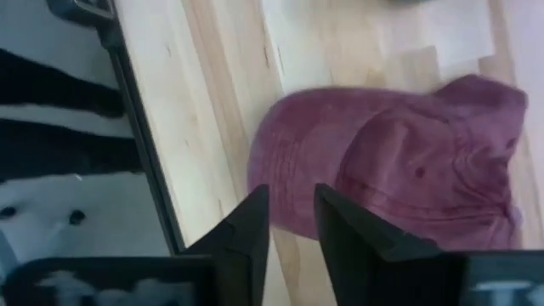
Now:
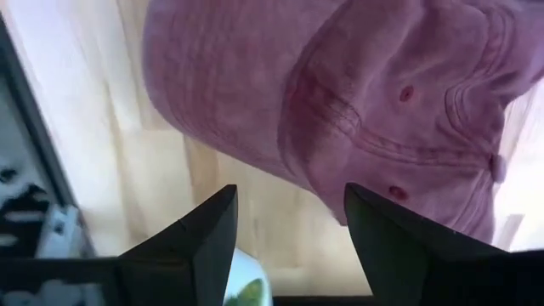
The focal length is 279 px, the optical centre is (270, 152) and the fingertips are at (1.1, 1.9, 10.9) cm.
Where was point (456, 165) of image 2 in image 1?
[475, 216]
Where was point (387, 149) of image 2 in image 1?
[417, 213]
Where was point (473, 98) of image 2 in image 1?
[476, 163]
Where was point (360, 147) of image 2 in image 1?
[394, 215]
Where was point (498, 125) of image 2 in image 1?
[504, 180]
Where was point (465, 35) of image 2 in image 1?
[438, 135]
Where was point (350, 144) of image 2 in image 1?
[385, 214]
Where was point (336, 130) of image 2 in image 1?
[372, 206]
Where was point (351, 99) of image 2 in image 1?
[376, 186]
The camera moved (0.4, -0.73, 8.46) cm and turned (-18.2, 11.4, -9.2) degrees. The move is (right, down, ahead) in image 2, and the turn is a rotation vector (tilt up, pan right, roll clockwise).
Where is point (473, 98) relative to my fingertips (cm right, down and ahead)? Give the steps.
Match in image 1: (476, 163)
Lens distortion: small
With the camera's turn undone = (476, 163) rotated by (18.2, -11.4, 9.2) degrees = (406, 103)
Parallax in x = 406 - 473 = -67 px
Pixels from centre = 406 - 270 = 136 px
Depth = (focal length * move right - pixels from centre * move ahead) / parallax = (279 * 0.4 - 136 * 8.46) / (-67) = (111.6 - 1150.56) / (-67) = -1038.96 / (-67) = 15.5 cm
Right of the camera = (x - centre x) * depth / focal length = (473 - 270) * 15.5 / 279 = 11.3 cm
Down from the camera = (y - centre y) * depth / focal length = (98 - 152) * 15.5 / 279 = -3.0 cm
Offset = (right, down, depth) - fingertips = (11.3, -3.0, 15.5) - (1.1, 1.9, 10.9) = (10.2, -4.9, 4.6) cm
Between the fingers? no
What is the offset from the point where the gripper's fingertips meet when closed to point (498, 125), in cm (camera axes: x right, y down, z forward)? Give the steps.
Match in image 1: (504, 180)
Lens distortion: small
With the camera's turn undone = (504, 180) rotated by (18.2, -11.4, 9.2) degrees = (422, 121)
Parallax in x = 422 - 498 = -76 px
Pixels from centre = 422 - 270 = 152 px
Depth = (focal length * move right - pixels from centre * move ahead) / parallax = (279 * 0.4 - 152 * 8.46) / (-76) = (111.6 - 1285.92) / (-76) = -1174.32 / (-76) = 15.5 cm
Right of the camera = (x - centre x) * depth / focal length = (498 - 270) * 15.5 / 279 = 12.7 cm
Down from the camera = (y - centre y) * depth / focal length = (125 - 152) * 15.5 / 279 = -1.5 cm
Offset = (right, down, depth) - fingertips = (12.7, -1.5, 15.5) - (1.1, 1.9, 10.9) = (11.6, -3.4, 4.6) cm
Between the fingers? no
